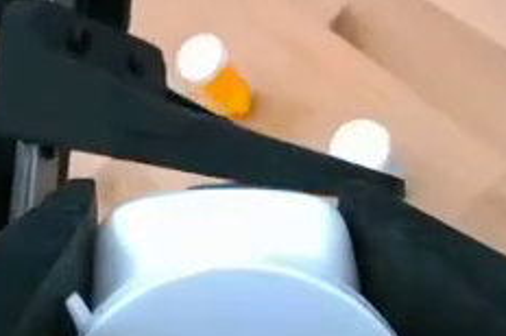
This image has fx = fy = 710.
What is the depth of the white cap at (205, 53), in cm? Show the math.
Actual size ≈ 2.8 cm
Edge pixels: (182, 77), (219, 40)
Size in pixels = sqrt((219 - 182)^2 + (77 - 40)^2) = 52 px
Depth = focal length * actual size / size in pixels = 710 * 2.8 / 52 = 38.2 cm
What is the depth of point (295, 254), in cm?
8.5
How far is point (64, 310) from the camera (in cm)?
8.1
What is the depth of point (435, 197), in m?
0.352
